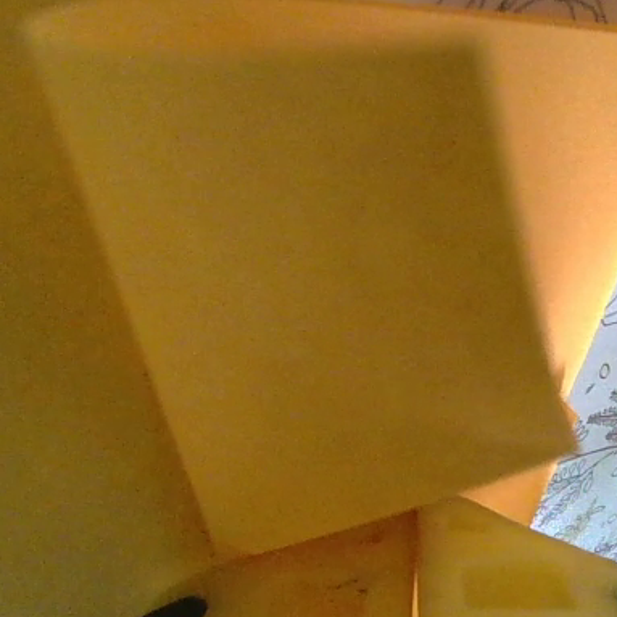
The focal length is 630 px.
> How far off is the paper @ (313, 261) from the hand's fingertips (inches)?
2.1
